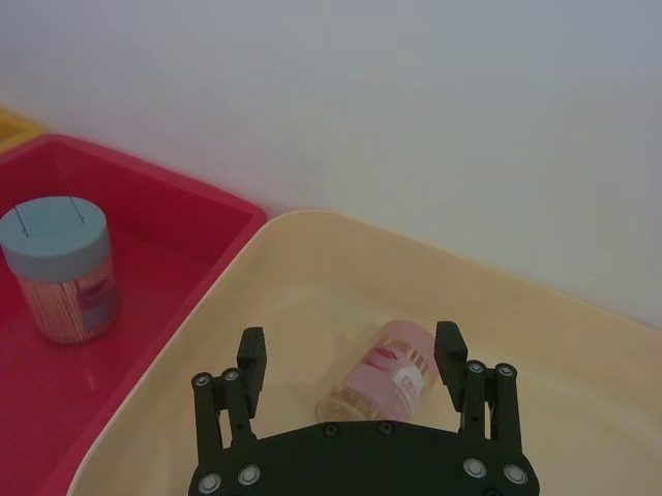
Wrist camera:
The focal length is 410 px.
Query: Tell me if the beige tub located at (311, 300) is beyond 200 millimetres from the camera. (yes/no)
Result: Yes.
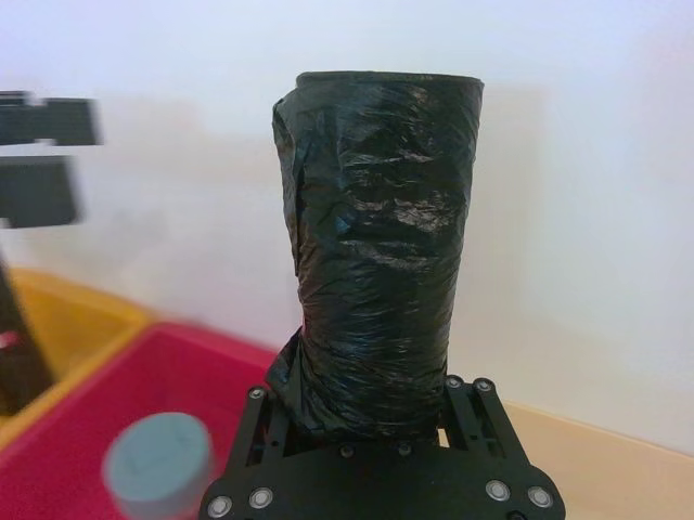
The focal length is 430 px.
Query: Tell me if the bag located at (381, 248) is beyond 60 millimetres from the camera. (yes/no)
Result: Yes.
